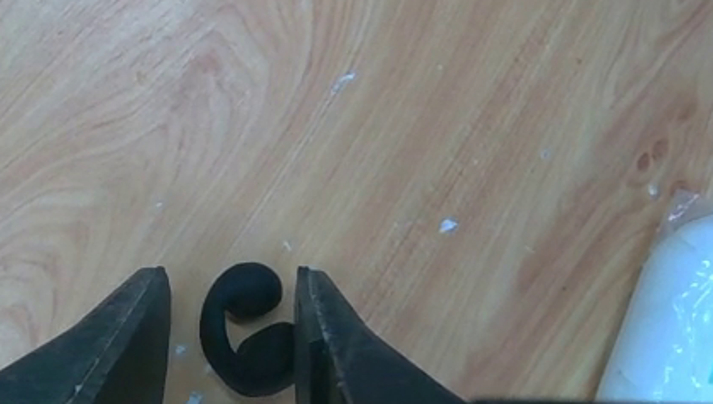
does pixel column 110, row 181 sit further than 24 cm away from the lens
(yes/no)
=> no
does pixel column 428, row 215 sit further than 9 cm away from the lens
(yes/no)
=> yes
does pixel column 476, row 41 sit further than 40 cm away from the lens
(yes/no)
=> no
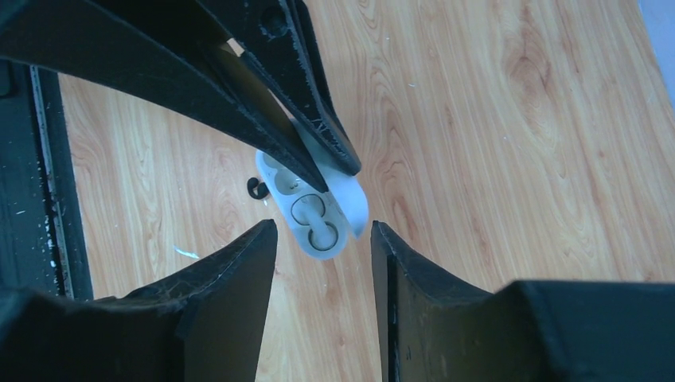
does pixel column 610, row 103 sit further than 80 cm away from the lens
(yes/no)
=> no
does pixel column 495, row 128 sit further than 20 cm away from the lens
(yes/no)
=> yes
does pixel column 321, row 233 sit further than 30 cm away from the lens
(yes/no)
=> no
